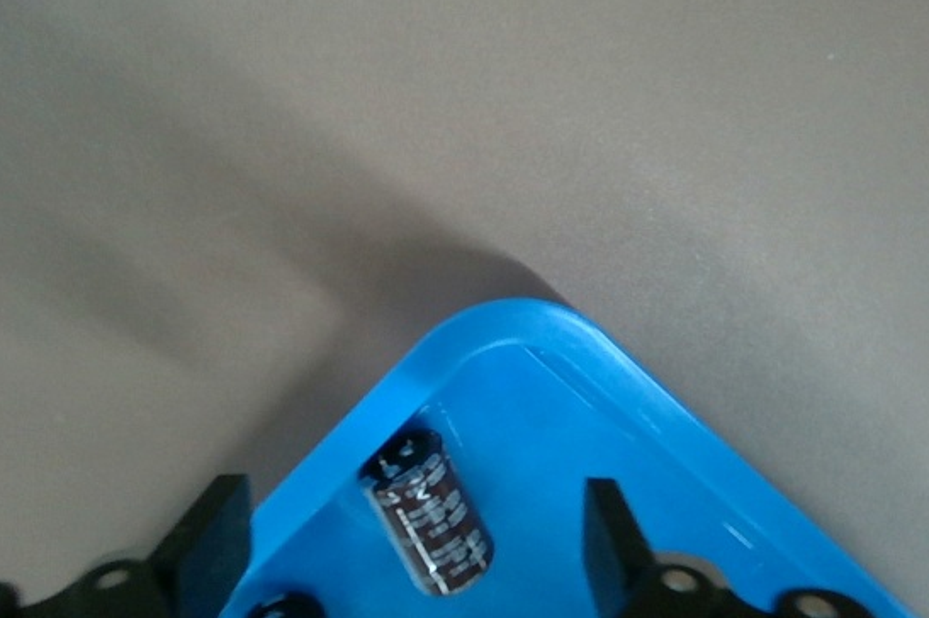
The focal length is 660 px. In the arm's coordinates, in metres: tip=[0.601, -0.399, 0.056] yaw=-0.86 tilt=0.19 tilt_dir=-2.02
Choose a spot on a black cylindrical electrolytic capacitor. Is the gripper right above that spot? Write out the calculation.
Black cylindrical electrolytic capacitor: pixel (415, 493)
Spot straight below the gripper: (413, 432)
Gap right in the image ~ 0.000 m
Gap up in the image ~ -0.014 m
Image right, in the arm's axes = (cos(yaw), sin(yaw)) = (cos(-0.86), sin(-0.86)) = (0.652, -0.758)
Image up, in the arm's axes = (-sin(yaw), cos(yaw)) = (0.758, 0.652)
Move = gap right * image right + gap up * image up = 0.000 * (0.652, -0.758) + (-0.014) * (0.758, 0.652) = (-0.011, -0.009) m
Goal = tip + move = (0.601, -0.399) + (-0.011, -0.009) = (0.590, -0.408) m
Length of the move = sqrt((-0.011)**2 + (-0.009)**2) = 0.014 m
Lined up (within 0.02 m)? 0.014 < 0.02, so yes
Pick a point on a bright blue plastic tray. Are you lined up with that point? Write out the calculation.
Bright blue plastic tray: pixel (540, 408)
Spot straight below the gripper: (413, 432)
Gap right in the image ~ 0.043 m
Gap up in the image ~ -0.002 m
Image right, in the arm's axes = (cos(yaw), sin(yaw)) = (cos(-0.86), sin(-0.86)) = (0.652, -0.758)
Image up, in the arm's axes = (-sin(yaw), cos(yaw)) = (0.758, 0.652)
Move = gap right * image right + gap up * image up = 0.043 * (0.652, -0.758) + (-0.002) * (0.758, 0.652) = (0.027, -0.034) m
Goal = tip + move = (0.601, -0.399) + (0.027, -0.034) = (0.628, -0.433) m
Length of the move = sqrt(0.027**2 + (-0.034)**2) = 0.043 m
Lined up (within 0.02 m)? 0.043 >= 0.02, so no
